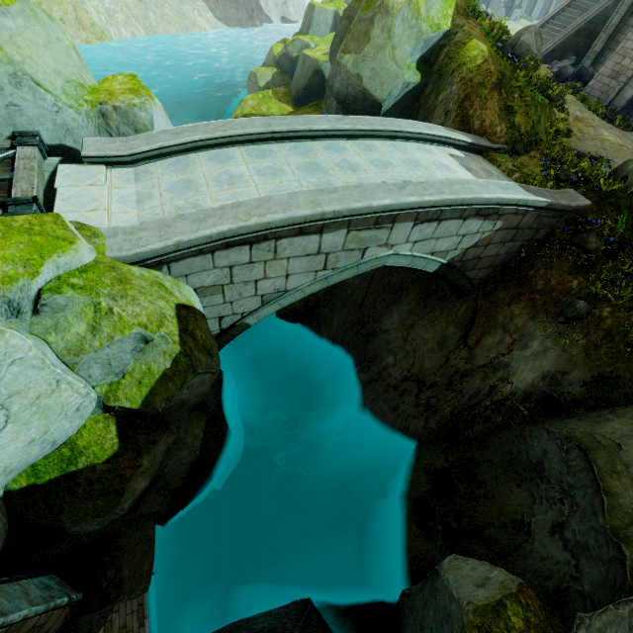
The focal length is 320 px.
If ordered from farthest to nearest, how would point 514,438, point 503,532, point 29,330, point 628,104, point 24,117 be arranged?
point 628,104 → point 514,438 → point 503,532 → point 24,117 → point 29,330

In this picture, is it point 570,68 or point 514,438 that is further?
point 570,68

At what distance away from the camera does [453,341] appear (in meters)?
10.8

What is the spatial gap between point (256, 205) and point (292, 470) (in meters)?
10.8

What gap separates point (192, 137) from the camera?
22.2ft

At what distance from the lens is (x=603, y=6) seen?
908 inches

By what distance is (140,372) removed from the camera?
4.84m

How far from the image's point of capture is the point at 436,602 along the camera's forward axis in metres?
6.77

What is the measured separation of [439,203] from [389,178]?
141 cm

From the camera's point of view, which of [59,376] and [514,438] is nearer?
[59,376]

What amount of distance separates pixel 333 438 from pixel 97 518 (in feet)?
30.5

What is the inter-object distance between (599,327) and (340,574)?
1093cm

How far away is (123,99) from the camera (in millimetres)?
7250

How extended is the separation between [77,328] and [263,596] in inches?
377

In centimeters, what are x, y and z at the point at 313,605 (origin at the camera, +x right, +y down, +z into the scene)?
(-9, 766, 838)

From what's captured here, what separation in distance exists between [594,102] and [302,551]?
2317cm

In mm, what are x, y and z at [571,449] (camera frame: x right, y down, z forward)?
(6557, 3425, 8148)

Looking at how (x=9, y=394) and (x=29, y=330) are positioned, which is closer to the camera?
(x=9, y=394)

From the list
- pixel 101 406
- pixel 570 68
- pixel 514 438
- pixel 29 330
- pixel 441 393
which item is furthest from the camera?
pixel 570 68

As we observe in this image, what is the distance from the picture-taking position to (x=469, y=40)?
10484 millimetres

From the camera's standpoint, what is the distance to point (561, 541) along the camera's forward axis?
289 inches

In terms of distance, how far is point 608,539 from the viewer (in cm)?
635

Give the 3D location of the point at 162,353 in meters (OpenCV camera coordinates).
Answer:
(-2.34, 0.56, 4.82)
